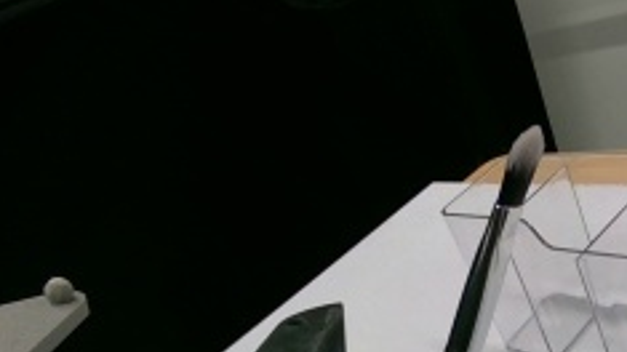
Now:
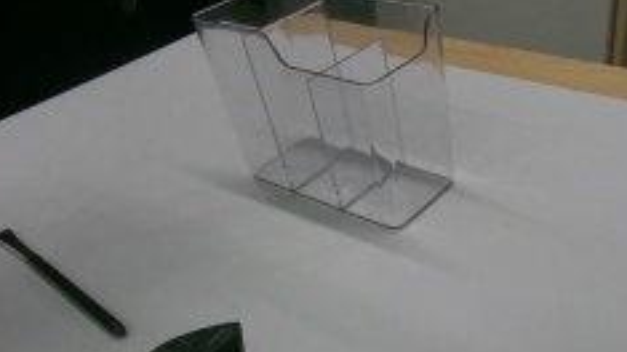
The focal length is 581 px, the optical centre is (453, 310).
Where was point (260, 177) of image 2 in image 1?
[513, 347]
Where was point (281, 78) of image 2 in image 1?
[543, 259]
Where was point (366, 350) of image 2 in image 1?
out of view
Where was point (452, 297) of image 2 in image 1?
out of view
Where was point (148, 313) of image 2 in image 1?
out of view
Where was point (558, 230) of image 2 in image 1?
out of view
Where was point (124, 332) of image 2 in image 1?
out of view
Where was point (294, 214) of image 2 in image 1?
out of view
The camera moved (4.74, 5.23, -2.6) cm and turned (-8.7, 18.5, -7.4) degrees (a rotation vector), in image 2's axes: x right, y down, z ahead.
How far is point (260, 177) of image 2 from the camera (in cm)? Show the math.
Match in image 1: (513, 347)
Lens distortion: small
Corrected for the turn = (513, 347) rotated by (8.7, -18.5, 7.4) degrees = (324, 253)
Parallax in y = 253 − 177 = 76 px
Pixels from centre = 253 − 310 = -57 px
Depth = (focal length × move down − pixels from centre × move ahead) ÷ parallax = (581 × 5.23 − (-57) × (-2.6)) ÷ 76 = (3038.63 − 148.2) ÷ 76 = 2890.43 ÷ 76 = 38.0 cm
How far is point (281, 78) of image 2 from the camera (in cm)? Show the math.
Match in image 1: (543, 259)
Lens distortion: small
Corrected for the turn = (543, 259) rotated by (8.7, -18.5, 7.4) degrees = (366, 168)
Parallax in y = 168 − 78 = 90 px
Pixels from centre = 168 − 310 = -142 px
Depth = (focal length × move down − pixels from centre × move ahead) ÷ parallax = (581 × 5.23 − (-142) × (-2.6)) ÷ 90 = (3038.63 − 369.2) ÷ 90 = 2669.43 ÷ 90 = 29.7 cm
